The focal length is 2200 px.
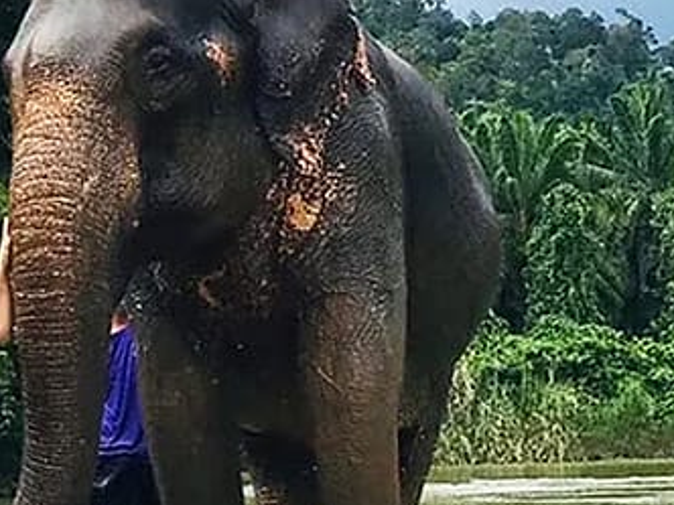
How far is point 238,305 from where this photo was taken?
19.9ft

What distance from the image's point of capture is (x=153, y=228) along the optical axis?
18.4ft

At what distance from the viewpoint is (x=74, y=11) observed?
5.43 metres

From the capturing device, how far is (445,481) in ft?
79.9

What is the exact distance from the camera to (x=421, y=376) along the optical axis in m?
7.30

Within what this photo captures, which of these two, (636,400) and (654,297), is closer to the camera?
(636,400)

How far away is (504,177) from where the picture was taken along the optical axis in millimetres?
46701

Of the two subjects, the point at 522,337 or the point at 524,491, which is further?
the point at 522,337

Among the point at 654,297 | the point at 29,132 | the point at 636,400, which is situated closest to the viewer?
the point at 29,132

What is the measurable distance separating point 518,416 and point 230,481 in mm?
29865

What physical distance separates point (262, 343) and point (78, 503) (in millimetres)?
1387

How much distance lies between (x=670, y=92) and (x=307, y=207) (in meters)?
48.4

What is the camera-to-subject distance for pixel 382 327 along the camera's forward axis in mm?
6028

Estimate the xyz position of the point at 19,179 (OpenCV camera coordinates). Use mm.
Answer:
(-729, -168, 5037)

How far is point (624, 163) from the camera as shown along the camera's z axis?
168 ft

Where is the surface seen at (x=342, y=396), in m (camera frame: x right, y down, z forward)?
(0.01, 0.39, 5.96)

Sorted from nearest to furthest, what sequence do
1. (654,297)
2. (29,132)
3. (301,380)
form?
(29,132) → (301,380) → (654,297)

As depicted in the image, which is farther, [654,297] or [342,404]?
[654,297]

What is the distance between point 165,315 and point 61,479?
4.26 ft

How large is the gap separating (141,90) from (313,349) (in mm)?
979

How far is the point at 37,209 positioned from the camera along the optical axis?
498 cm

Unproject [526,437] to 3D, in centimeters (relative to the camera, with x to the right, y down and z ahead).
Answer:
(292, 284, 3403)

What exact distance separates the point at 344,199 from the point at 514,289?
4325 cm
